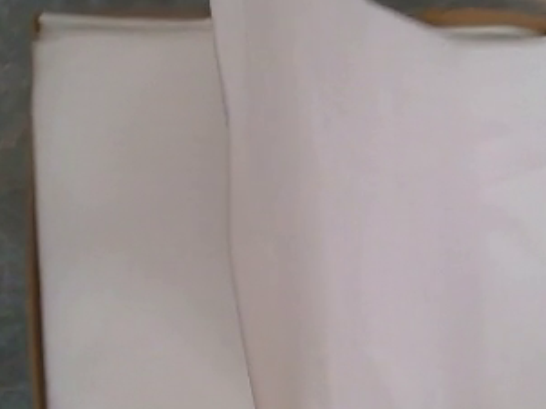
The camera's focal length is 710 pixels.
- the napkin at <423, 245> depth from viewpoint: 25.4 cm
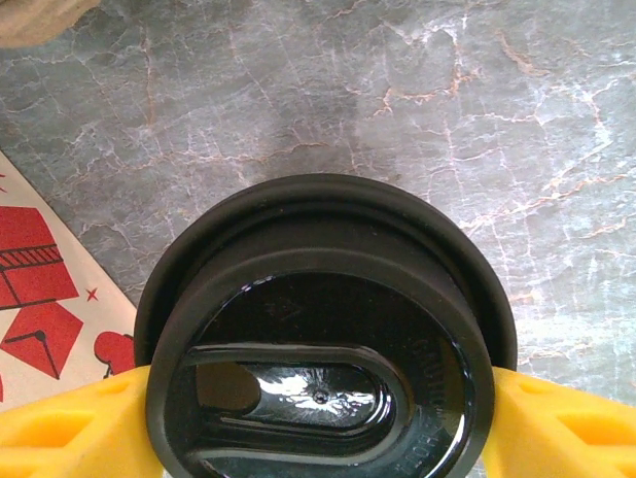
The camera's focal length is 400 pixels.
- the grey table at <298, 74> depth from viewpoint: 17.8 cm
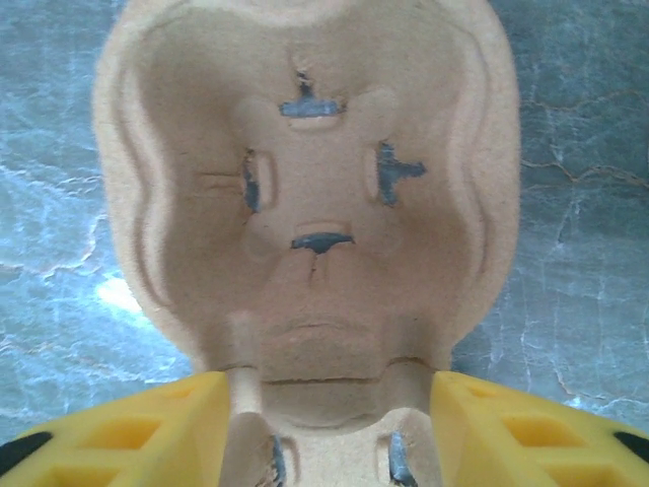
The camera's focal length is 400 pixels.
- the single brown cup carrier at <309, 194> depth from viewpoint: 14.2 cm
